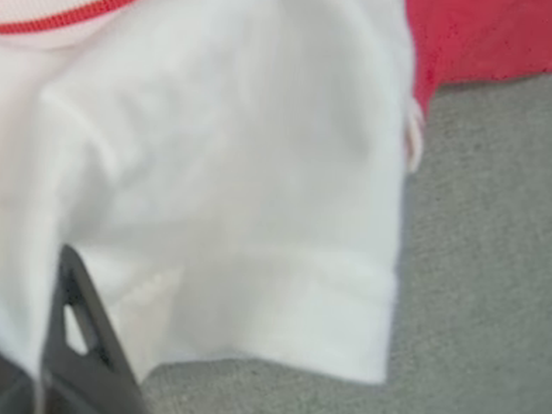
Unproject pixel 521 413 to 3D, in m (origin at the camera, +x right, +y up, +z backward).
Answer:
(0.067, -0.059, -0.232)

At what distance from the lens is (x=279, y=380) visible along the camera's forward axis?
185 millimetres

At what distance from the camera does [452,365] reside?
218mm

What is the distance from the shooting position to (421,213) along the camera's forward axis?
216 millimetres

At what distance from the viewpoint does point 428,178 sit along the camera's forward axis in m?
0.22

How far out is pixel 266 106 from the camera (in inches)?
4.67

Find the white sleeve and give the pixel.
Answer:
[195,166]

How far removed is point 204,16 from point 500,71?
0.442 ft

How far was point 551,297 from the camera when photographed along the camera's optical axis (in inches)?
9.56

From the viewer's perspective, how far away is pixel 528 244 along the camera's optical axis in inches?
9.43

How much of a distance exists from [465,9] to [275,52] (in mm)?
100

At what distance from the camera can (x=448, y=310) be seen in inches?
8.61

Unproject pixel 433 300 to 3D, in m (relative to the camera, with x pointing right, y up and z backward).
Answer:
(0.041, -0.026, -0.216)
